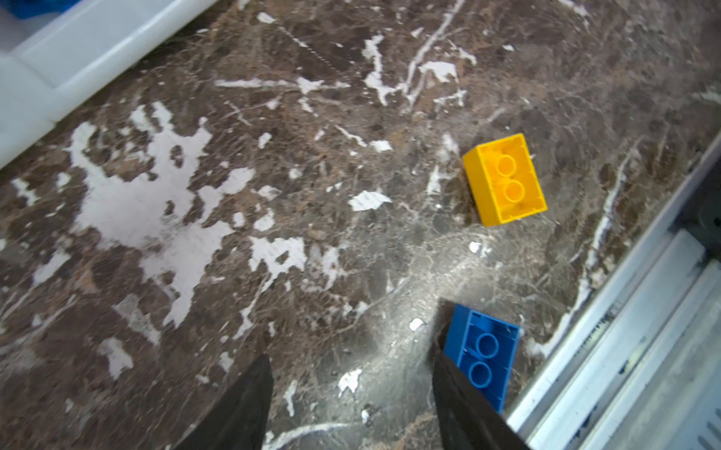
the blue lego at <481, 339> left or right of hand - Right
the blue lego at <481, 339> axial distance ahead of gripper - 4.7 cm
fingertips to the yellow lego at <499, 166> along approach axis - 9.8 cm
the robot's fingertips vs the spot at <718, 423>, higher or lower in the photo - Higher
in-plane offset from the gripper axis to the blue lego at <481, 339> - Right 8.1 cm, down 4.1 cm
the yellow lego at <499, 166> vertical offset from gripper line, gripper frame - Up 4.6 cm
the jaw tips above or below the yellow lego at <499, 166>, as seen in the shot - Below
